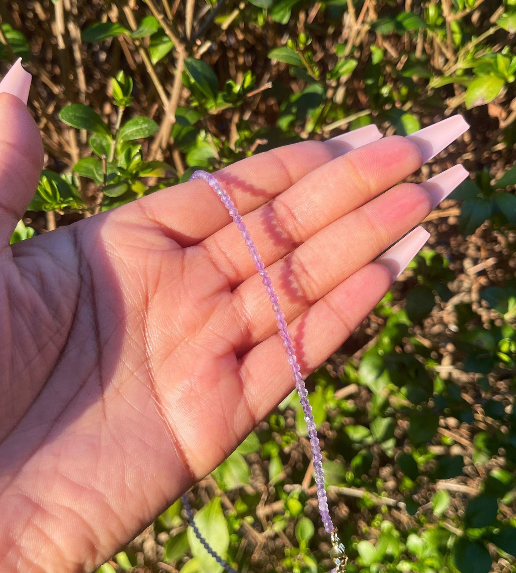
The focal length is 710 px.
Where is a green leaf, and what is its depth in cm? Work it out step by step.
Pixel: (83, 118)
Opposite edges: (61, 109), (110, 132)
Apparent size = √((110 − 61)² + (132 − 109)²) = 54 px
Physical size ≈ 2.2 cm
Distance from the camera = focal length × physical size ÷ apparent size = 710 × 2.2 ÷ 54 = 28.9 cm
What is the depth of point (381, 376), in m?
0.317
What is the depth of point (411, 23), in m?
0.299
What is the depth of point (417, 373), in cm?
31.5
